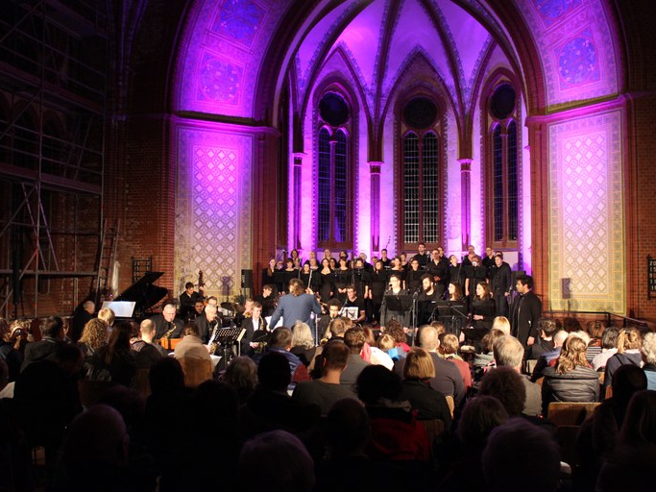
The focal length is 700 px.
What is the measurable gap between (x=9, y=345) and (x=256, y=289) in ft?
39.7

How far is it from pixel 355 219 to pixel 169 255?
1119cm

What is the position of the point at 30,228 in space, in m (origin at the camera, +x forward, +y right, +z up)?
(17.40, -7.44, 0.44)

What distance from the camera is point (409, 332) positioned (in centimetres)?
1519

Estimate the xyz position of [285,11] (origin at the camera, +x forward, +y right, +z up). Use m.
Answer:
(19.81, -1.20, 6.69)

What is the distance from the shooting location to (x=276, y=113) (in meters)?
20.2

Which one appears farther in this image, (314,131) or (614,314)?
(314,131)

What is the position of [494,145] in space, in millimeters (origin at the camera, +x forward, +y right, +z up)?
(26824, 6408, 3871)

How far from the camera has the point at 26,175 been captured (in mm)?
15426

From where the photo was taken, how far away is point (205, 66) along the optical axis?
19159mm

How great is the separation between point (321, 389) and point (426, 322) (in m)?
11.1

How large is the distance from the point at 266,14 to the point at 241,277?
7413 mm

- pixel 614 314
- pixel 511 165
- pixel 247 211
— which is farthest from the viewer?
pixel 511 165

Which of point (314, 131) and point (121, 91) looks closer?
point (121, 91)

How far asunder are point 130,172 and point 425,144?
44.7 ft

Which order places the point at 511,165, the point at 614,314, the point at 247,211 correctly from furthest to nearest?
1. the point at 511,165
2. the point at 247,211
3. the point at 614,314

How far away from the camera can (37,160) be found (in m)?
16.9

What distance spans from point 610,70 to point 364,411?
1605 cm

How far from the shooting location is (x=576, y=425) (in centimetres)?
556

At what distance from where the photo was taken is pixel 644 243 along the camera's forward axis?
16.2 metres

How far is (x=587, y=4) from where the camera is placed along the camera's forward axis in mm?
17183

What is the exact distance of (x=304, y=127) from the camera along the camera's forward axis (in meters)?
27.2

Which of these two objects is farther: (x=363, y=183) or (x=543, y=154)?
(x=363, y=183)
